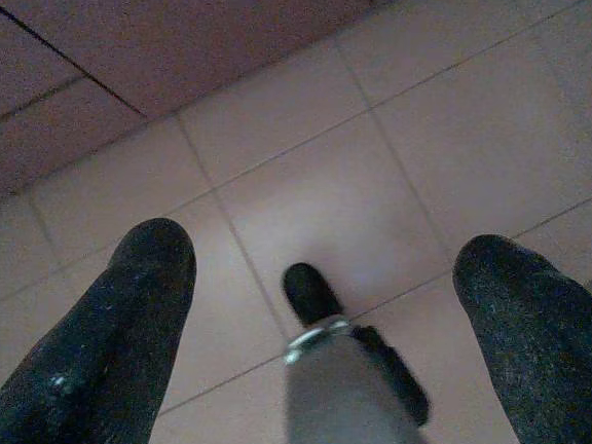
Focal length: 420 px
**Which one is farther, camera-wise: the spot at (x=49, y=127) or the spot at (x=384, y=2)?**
the spot at (x=384, y=2)

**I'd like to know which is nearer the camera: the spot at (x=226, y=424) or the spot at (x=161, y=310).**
the spot at (x=161, y=310)

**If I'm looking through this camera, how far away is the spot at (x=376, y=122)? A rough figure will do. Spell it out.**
sixty-eight centimetres

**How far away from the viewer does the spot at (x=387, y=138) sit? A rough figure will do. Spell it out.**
sixty-eight centimetres

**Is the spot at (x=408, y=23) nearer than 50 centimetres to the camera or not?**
no

